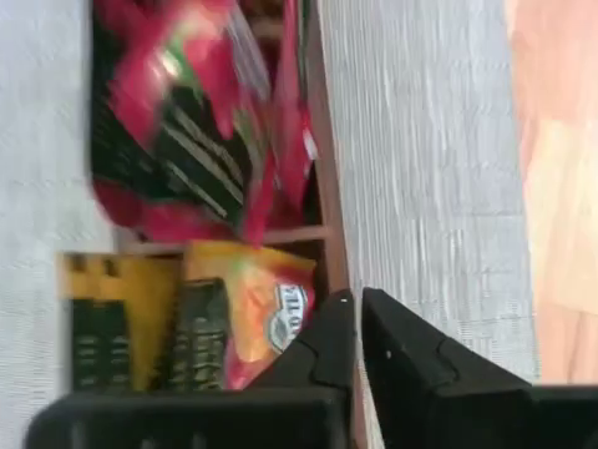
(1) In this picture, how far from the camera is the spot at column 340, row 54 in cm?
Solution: 20.2
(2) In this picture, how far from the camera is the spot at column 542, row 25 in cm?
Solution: 22.2
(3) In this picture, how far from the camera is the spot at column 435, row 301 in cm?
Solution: 19.9
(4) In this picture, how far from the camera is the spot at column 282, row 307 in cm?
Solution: 13.0
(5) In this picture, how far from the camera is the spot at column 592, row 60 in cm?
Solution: 22.5
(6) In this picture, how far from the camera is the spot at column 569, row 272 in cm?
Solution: 21.1
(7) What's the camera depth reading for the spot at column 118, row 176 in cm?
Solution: 11.5
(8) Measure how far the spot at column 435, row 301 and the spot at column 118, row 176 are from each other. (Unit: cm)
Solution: 15.4
